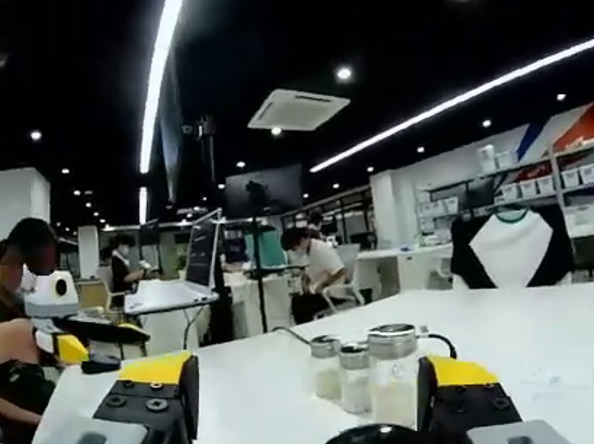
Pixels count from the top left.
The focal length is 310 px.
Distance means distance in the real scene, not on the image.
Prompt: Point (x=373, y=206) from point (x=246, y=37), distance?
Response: Somewhere around 4154 millimeters.

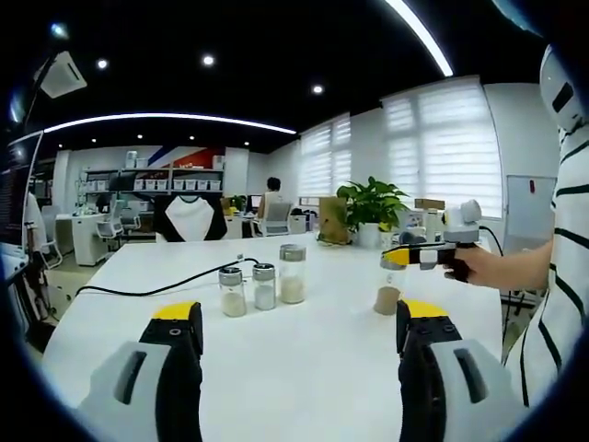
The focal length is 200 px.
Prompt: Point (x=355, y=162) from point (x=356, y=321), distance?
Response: Somewhere around 3029 millimeters.

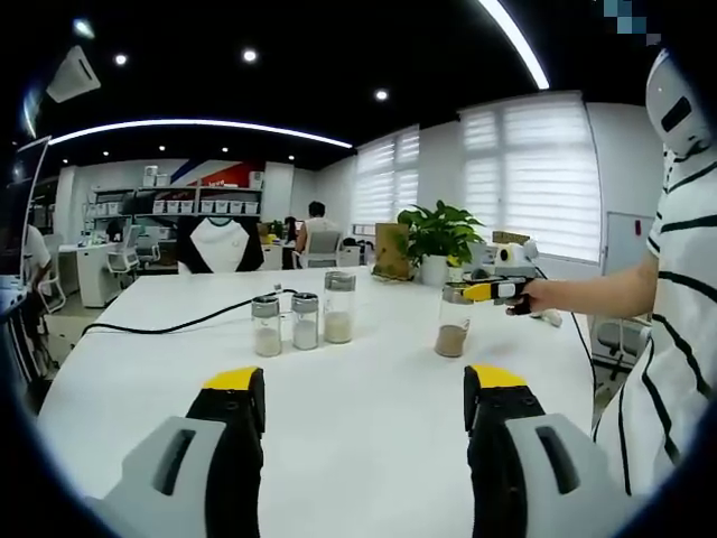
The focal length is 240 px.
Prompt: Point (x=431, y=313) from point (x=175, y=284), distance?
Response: Somewhere around 865 millimeters.

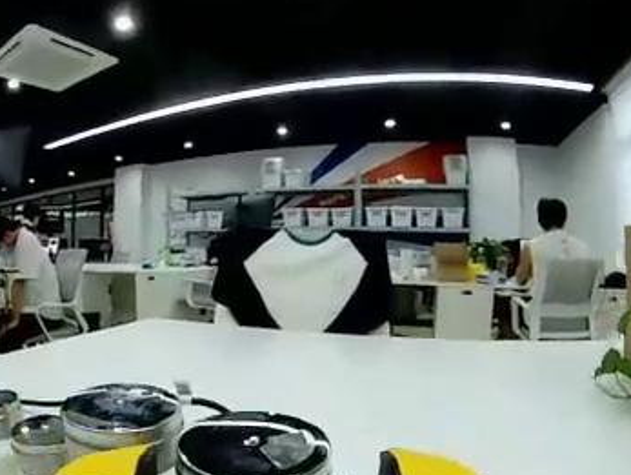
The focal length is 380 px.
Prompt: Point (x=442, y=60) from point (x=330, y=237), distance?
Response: Somewhere around 3347 millimeters.

